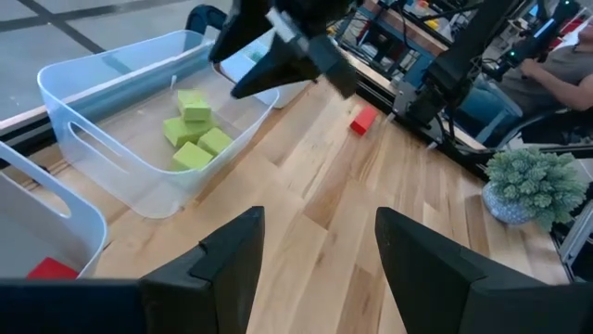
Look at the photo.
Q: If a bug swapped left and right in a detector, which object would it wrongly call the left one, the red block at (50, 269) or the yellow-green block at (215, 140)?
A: The yellow-green block.
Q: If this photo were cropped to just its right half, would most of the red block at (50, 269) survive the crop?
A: No.
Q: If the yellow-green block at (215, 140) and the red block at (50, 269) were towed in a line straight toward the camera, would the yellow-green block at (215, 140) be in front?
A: No.
